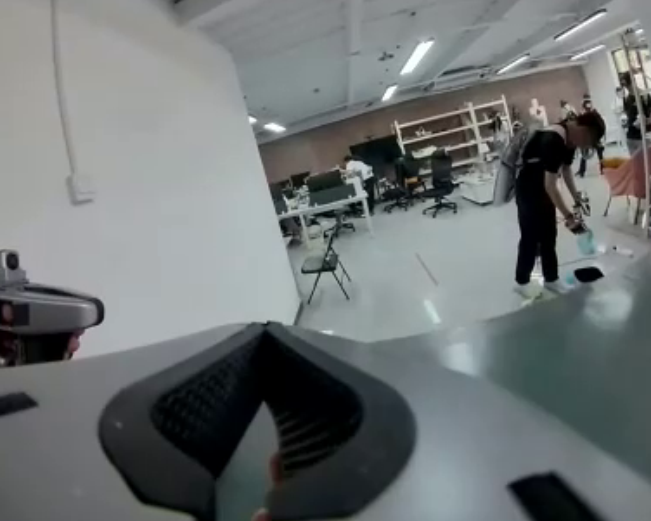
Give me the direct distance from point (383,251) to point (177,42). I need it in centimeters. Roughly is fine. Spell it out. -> Three hundred sixty-five centimetres
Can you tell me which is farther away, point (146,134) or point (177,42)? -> Point (177,42)
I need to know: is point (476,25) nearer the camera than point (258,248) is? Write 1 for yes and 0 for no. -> 0
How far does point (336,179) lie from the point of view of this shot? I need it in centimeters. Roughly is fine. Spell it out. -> Four hundred thirty-nine centimetres
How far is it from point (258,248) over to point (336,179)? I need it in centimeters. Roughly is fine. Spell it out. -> Two hundred seventy-nine centimetres
